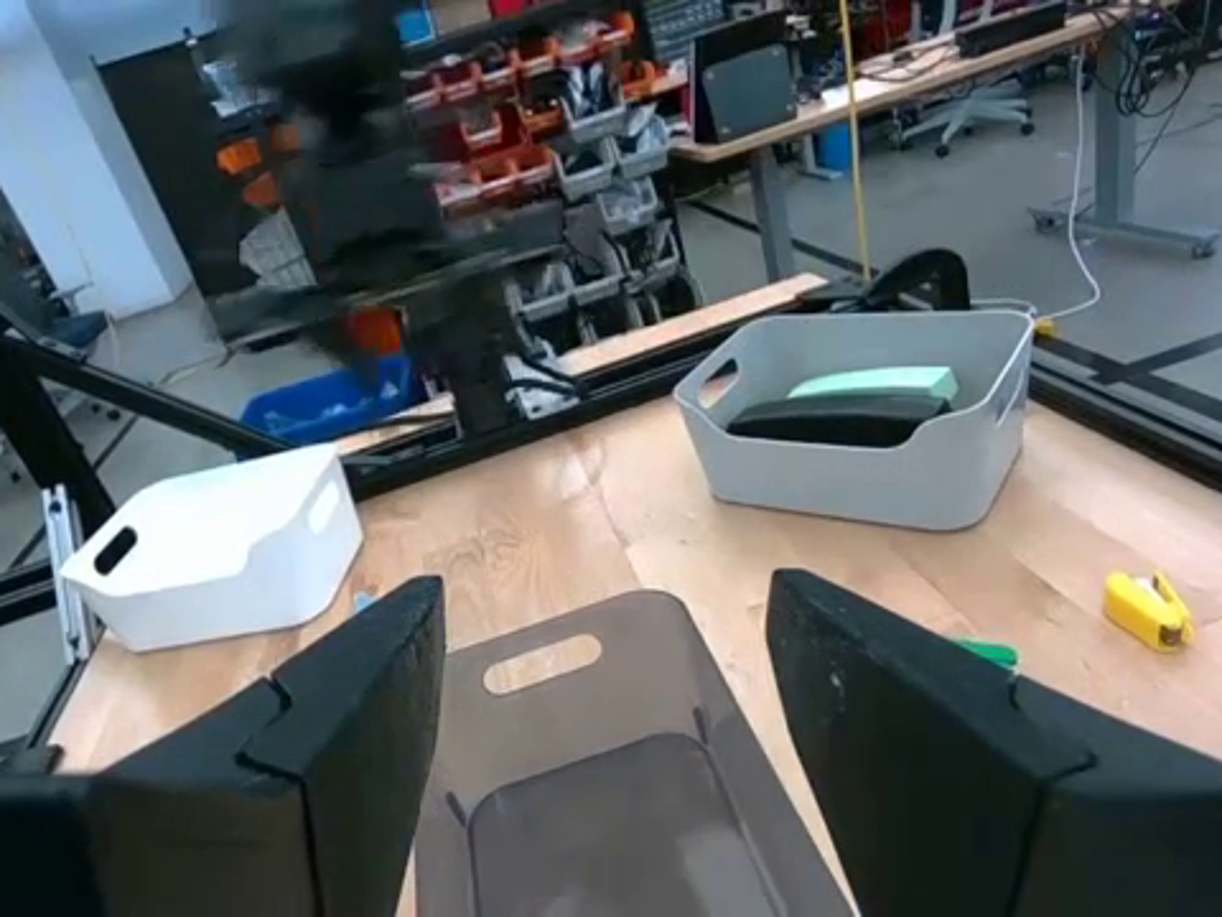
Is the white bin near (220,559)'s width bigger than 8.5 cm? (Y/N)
Y.
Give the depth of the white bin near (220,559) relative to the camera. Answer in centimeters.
60.9 cm.
